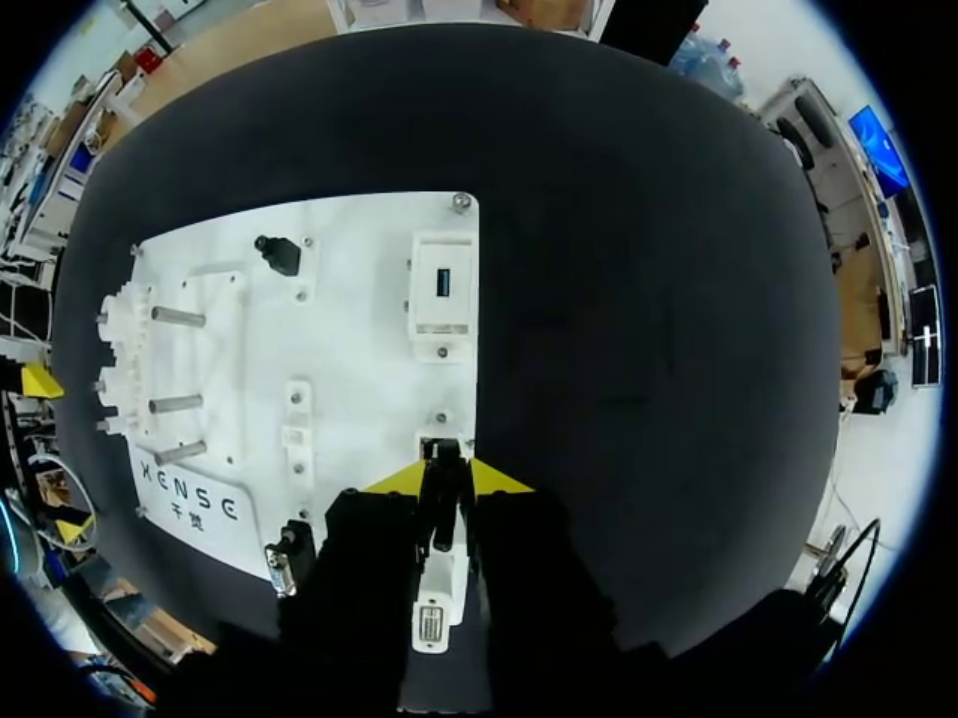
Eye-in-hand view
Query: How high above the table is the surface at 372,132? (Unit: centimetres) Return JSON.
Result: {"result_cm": 0.0}
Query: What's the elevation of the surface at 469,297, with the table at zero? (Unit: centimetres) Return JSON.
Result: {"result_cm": 2.6}
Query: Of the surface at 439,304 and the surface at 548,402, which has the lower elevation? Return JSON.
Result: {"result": "surface at 548,402"}
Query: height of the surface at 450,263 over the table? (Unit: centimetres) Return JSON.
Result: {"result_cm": 2.6}
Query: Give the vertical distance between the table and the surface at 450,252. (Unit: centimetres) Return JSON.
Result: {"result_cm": 2.6}
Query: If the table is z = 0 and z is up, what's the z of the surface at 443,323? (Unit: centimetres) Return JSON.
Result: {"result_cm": 2.6}
